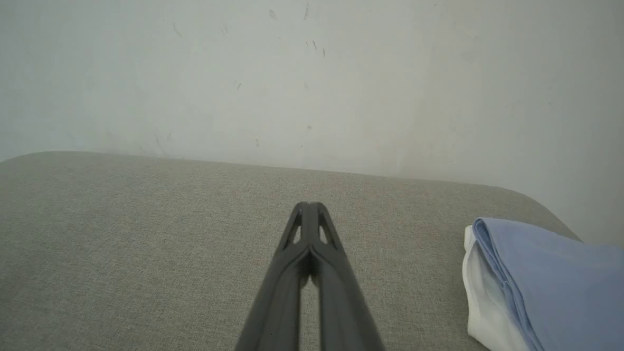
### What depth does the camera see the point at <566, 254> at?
0.248 m

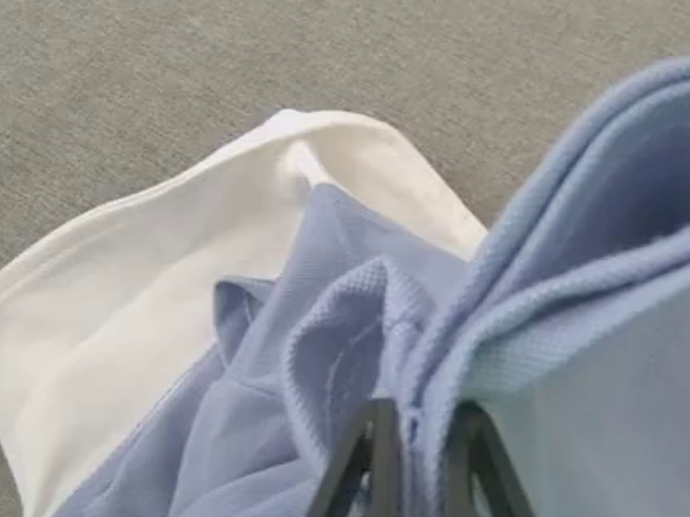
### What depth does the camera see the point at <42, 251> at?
0.268 m

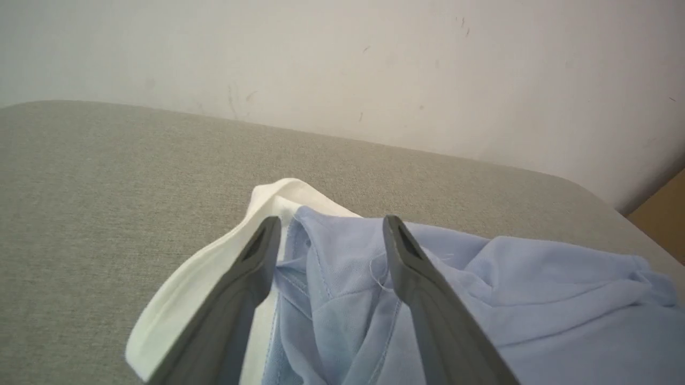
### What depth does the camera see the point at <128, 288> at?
0.167 m

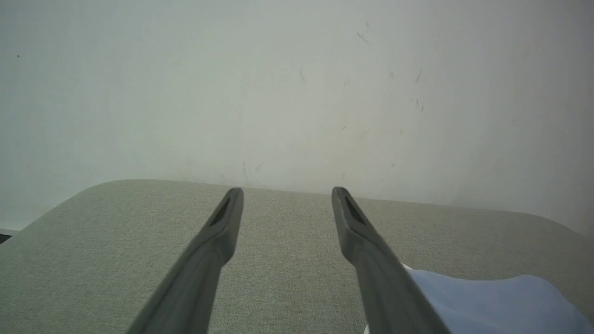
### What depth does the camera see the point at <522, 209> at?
0.670 m

